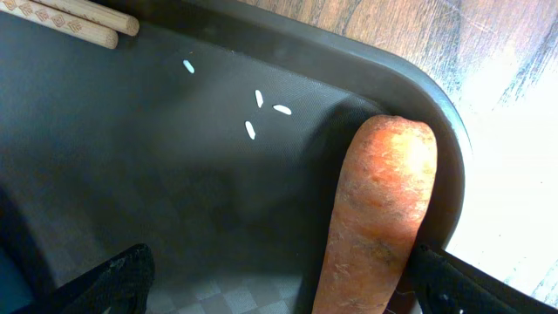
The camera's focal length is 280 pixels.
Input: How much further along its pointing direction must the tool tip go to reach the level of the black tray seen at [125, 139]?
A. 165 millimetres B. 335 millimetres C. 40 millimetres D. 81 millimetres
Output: C
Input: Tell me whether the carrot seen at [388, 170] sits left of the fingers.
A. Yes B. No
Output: B
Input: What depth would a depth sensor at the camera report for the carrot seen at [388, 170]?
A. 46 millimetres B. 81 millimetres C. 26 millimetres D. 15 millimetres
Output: B
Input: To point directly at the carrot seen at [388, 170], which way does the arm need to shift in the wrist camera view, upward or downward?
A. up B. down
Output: A
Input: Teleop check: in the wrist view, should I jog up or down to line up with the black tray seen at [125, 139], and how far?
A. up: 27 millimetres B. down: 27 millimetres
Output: A
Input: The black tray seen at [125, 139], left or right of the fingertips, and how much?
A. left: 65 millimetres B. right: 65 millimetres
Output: A
